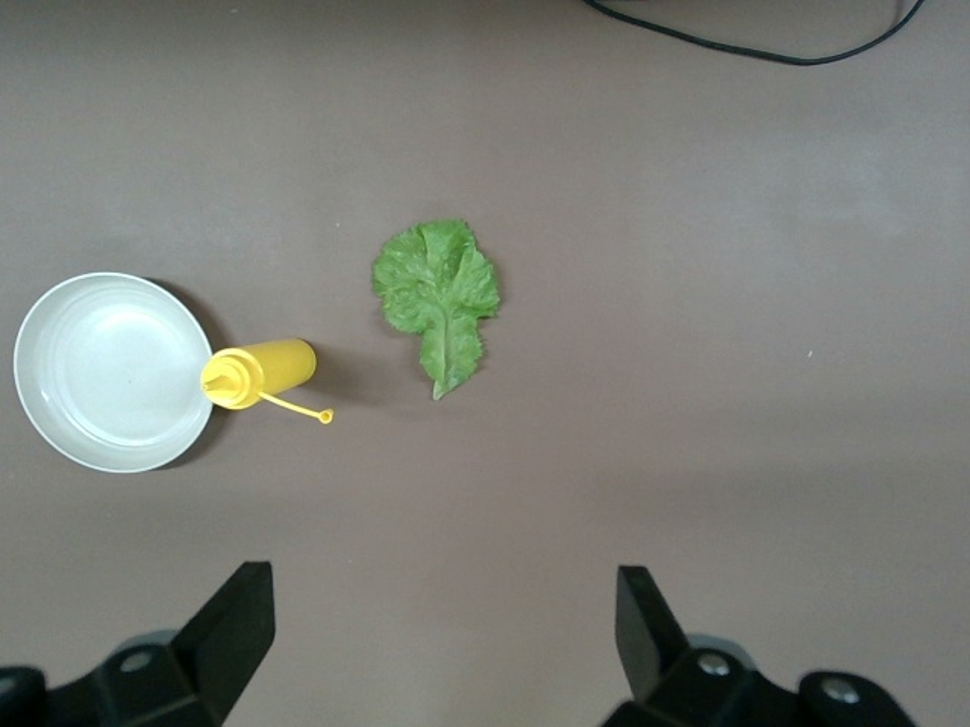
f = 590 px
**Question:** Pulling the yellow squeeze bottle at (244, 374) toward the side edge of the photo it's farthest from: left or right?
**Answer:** right

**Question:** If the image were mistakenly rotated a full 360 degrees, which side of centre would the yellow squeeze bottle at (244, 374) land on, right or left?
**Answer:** left

